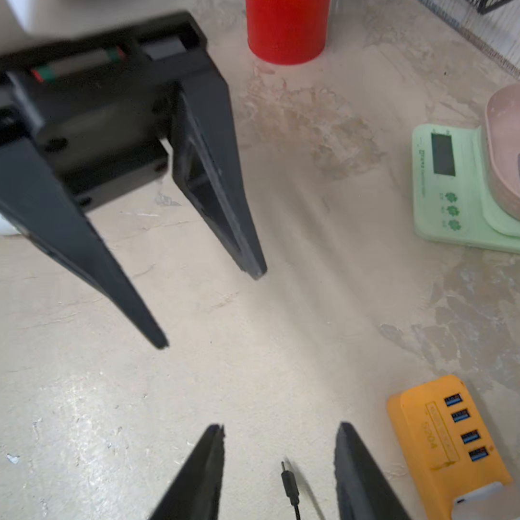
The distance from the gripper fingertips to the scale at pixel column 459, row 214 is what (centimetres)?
27.9 centimetres.
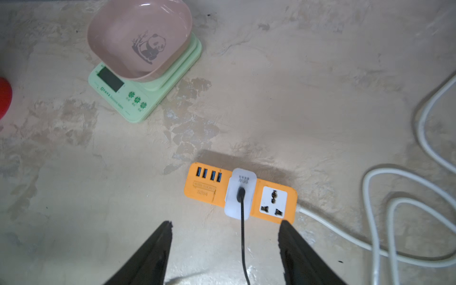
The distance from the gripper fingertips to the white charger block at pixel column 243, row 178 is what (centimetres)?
10.8 centimetres.
